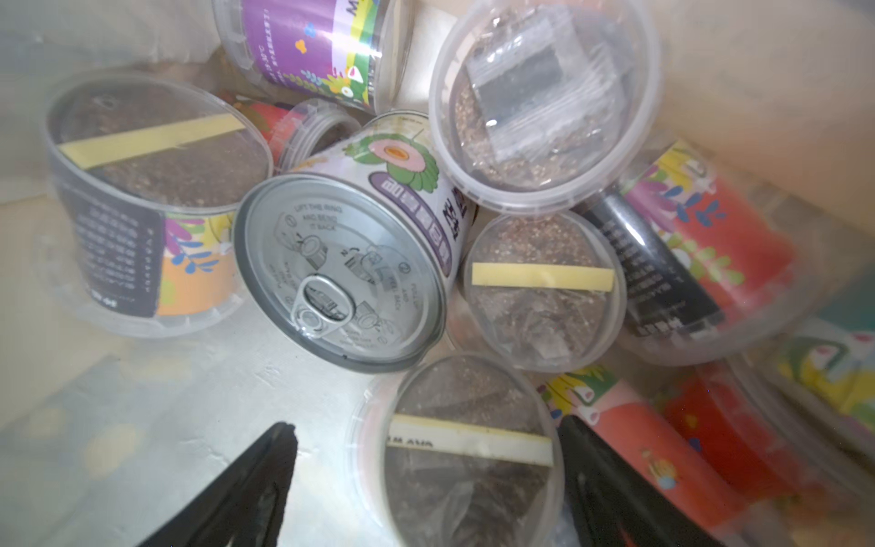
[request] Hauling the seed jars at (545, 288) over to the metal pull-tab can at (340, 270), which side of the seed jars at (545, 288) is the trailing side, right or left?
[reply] right
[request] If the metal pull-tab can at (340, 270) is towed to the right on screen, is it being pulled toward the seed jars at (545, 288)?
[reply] yes
